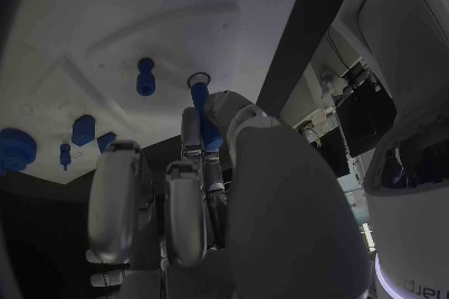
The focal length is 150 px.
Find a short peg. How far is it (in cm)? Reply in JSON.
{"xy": [145, 77], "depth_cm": 8.4}
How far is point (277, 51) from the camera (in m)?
0.14
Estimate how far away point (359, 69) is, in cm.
73.9
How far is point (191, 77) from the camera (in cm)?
12.4
